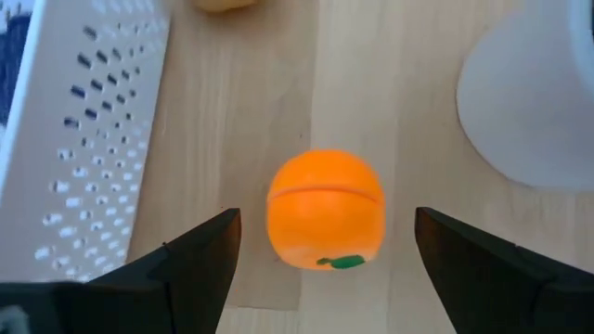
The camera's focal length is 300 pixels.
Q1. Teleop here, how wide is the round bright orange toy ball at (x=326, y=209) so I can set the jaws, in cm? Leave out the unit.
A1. 5.0

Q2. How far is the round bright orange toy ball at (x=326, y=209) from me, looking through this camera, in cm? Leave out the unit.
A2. 11.5

